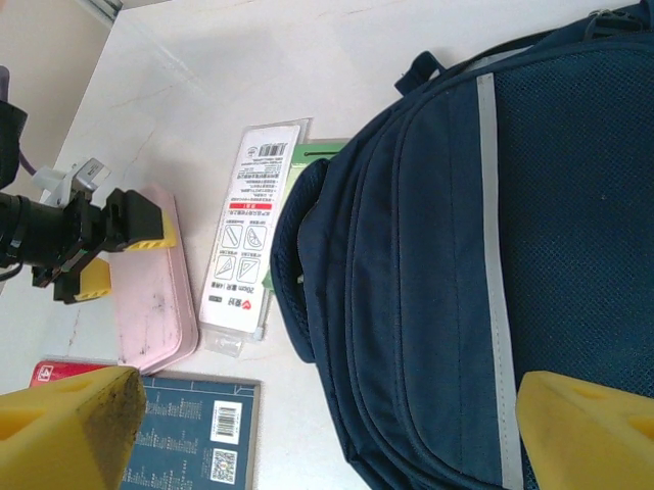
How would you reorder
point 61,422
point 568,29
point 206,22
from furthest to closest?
1. point 206,22
2. point 568,29
3. point 61,422

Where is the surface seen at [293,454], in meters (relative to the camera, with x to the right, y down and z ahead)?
(-0.025, 0.171, 0.324)

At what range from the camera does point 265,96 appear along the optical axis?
0.46 m

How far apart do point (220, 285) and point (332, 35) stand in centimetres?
29.7

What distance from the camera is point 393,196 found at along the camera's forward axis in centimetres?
25.2

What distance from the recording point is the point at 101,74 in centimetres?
64.1

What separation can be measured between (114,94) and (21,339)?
1.225 ft

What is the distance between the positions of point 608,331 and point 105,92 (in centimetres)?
69.9

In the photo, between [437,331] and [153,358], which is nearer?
[437,331]

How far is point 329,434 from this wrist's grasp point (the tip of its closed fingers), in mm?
251

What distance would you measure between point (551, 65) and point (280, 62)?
316mm

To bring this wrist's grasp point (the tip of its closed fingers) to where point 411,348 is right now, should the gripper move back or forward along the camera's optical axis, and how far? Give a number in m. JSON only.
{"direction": "forward", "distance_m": 0.130}

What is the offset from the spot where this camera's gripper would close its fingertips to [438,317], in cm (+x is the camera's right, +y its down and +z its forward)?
(6.2, 0.7, 13.0)

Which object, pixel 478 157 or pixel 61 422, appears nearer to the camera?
pixel 61 422

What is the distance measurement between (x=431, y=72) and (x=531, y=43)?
0.09 metres

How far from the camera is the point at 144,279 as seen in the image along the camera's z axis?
0.42m

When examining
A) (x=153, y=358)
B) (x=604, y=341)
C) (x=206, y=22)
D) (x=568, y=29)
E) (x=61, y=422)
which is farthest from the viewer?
(x=206, y=22)

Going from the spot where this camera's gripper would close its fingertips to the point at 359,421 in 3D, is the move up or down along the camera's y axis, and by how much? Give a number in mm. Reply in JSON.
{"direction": "down", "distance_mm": 73}

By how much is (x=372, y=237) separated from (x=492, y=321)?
87 millimetres

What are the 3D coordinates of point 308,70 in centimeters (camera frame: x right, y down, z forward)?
(-1.9, -19.2, 44.0)

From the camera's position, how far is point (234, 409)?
351 millimetres

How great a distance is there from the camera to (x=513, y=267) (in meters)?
0.22

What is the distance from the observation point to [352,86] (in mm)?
406

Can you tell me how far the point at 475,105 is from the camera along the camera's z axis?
0.24m

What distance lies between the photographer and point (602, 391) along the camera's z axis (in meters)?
0.08

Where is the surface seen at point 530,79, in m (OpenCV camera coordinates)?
(0.120, -0.097, 0.231)
